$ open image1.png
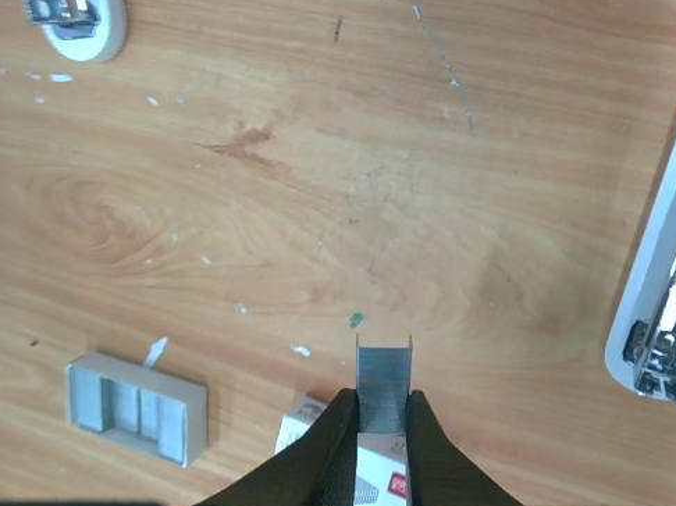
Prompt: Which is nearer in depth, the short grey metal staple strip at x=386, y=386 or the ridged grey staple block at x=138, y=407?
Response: short grey metal staple strip

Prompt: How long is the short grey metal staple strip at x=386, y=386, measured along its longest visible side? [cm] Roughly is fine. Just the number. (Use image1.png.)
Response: 2

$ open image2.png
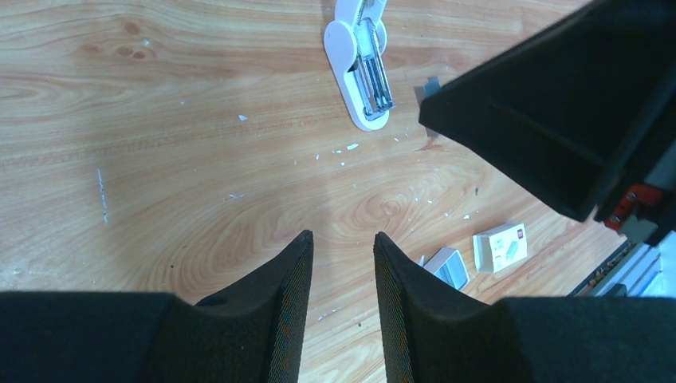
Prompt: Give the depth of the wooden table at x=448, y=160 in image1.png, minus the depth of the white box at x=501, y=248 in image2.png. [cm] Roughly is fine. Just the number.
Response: -11

